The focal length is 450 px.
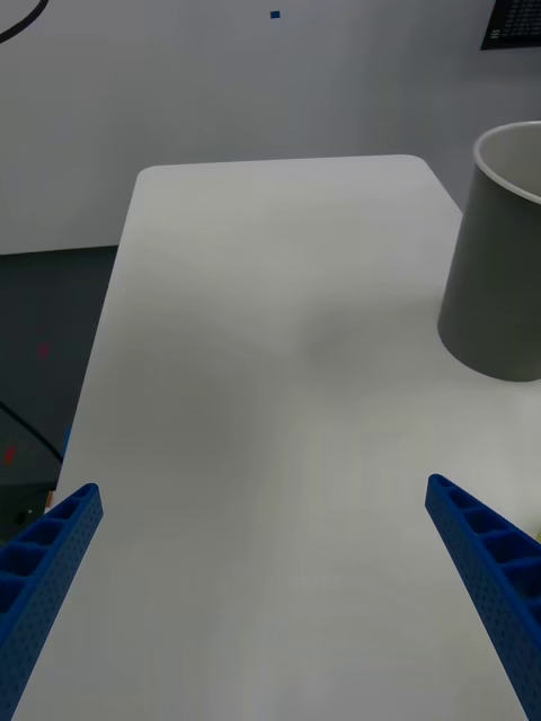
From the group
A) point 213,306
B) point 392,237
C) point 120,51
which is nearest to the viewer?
point 213,306

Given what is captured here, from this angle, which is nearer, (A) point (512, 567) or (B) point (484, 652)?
(A) point (512, 567)

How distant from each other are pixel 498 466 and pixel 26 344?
1.534 metres

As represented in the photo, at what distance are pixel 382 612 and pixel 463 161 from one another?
6.255 ft

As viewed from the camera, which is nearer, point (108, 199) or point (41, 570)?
point (41, 570)

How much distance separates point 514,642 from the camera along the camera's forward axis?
0.351 feet

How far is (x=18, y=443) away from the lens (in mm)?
1293

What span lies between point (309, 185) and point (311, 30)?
0.882m

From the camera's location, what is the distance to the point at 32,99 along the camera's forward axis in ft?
4.562

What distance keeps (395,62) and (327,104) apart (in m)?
0.250

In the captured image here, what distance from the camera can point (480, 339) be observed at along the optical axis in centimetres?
50.7

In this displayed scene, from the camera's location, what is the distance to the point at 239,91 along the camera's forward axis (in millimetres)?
1476

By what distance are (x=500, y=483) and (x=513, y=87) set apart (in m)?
1.741

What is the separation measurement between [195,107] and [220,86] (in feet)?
0.361

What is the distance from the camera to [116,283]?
620 mm

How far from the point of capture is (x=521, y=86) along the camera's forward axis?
1602mm

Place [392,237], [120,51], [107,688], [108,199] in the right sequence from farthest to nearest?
[108,199] > [120,51] > [392,237] > [107,688]

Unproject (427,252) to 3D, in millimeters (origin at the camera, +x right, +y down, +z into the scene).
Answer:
(254, -174, 693)

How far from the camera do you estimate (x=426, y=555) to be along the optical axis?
393 millimetres

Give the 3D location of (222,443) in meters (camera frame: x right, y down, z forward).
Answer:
(-0.044, 0.082, 0.456)

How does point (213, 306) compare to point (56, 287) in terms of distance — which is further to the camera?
point (56, 287)

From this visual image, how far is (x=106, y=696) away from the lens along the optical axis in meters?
0.314

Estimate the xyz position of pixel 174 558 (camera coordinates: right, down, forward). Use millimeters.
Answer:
(-79, 167, 379)
